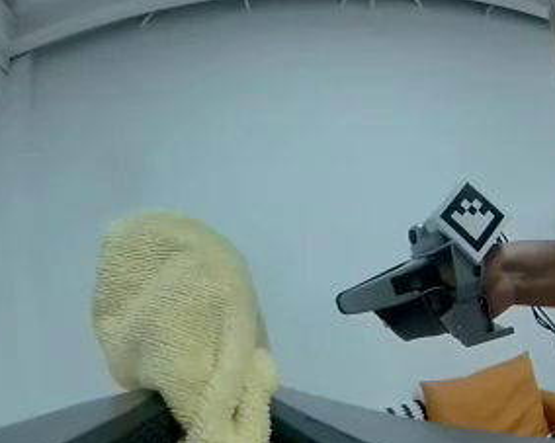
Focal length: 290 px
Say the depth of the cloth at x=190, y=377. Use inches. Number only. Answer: 3.1
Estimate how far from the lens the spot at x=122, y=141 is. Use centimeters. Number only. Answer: 118.2
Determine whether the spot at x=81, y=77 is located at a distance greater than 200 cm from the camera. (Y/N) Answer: N
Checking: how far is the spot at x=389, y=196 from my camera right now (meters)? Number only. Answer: 1.290
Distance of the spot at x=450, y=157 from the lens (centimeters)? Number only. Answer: 136.4
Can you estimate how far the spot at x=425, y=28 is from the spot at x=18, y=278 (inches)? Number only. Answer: 96.3
